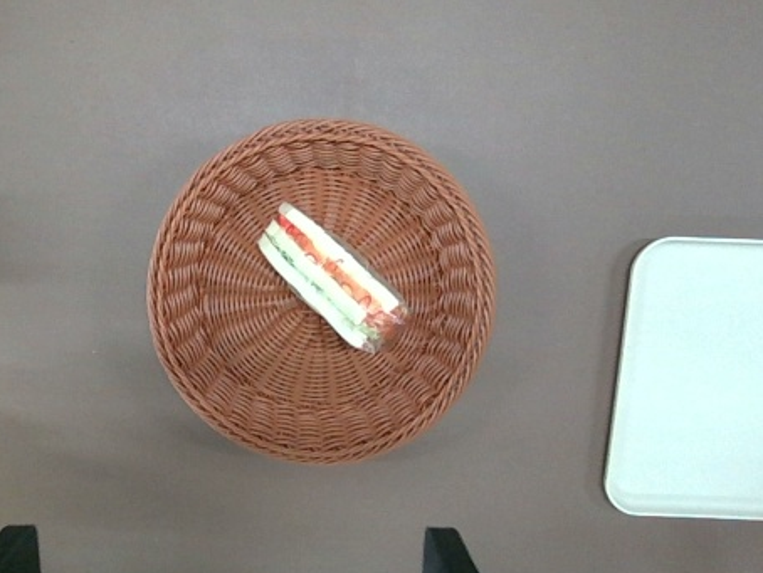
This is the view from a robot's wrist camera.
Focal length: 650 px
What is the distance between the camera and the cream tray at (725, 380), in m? 0.605
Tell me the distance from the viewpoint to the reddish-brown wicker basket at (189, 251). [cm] 57.2
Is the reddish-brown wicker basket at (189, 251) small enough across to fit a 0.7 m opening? yes
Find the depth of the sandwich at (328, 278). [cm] 50.5
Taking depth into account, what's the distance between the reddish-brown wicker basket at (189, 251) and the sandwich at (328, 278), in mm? 138
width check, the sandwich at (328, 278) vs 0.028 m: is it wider yes
